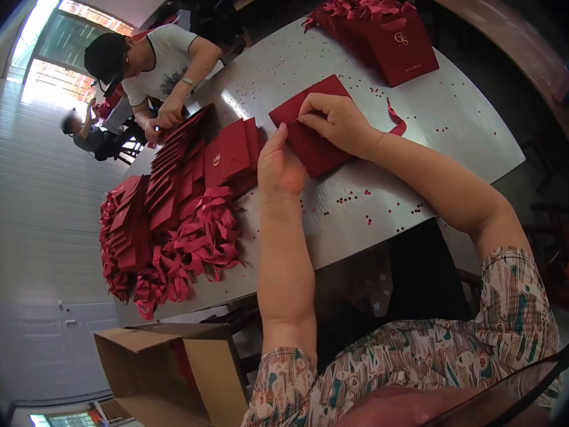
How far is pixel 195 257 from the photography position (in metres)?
0.454

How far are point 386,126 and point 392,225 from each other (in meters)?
0.176

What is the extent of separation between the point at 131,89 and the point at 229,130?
648mm

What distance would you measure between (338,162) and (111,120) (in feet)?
5.963

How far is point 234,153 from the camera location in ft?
1.430

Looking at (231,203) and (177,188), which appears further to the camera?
(177,188)

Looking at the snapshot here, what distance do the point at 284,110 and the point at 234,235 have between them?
0.259 m

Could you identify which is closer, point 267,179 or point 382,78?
point 267,179

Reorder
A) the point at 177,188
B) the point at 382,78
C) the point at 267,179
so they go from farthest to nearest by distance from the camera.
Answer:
the point at 177,188 > the point at 382,78 > the point at 267,179

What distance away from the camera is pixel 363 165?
13.89 inches

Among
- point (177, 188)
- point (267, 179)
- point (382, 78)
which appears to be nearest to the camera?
point (267, 179)

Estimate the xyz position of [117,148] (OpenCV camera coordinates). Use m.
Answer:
(-1.640, -0.675, 1.627)

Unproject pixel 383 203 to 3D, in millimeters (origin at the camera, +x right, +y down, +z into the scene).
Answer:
(160, -18, 330)

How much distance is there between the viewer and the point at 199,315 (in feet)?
4.537

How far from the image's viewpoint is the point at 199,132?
544mm

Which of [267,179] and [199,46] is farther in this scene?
[199,46]

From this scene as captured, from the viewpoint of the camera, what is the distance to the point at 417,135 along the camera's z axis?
31.2 cm

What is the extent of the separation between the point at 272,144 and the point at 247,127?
6.80 inches

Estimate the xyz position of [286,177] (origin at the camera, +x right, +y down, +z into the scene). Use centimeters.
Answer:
(0.3, -5.4, 32.5)

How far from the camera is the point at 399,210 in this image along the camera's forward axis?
31.6cm

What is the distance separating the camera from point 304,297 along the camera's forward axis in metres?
0.338

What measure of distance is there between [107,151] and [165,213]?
5.980 feet

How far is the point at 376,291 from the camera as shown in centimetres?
98.5
